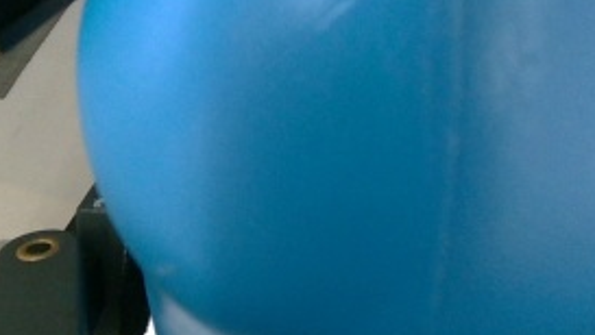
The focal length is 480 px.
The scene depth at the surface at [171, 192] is 5.3cm.
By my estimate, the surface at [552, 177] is 5.1cm from the camera.
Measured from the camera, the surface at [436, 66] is 4.7cm away.
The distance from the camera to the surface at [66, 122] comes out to 121.7cm.
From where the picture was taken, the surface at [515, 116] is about 4.9cm away.
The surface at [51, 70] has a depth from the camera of 132.0cm.
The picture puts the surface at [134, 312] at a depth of 8.4cm.
